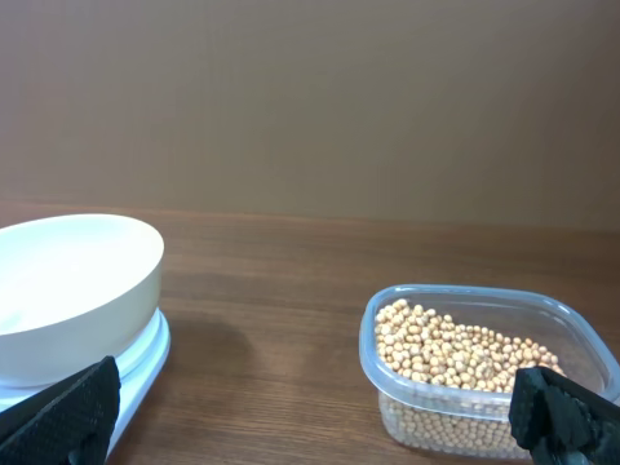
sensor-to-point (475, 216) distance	60.4 cm
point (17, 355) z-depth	24.9 cm
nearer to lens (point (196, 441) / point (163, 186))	point (196, 441)
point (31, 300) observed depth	36.0 cm
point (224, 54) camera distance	55.1 cm
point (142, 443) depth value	28.9 cm
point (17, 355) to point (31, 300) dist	12.9 cm
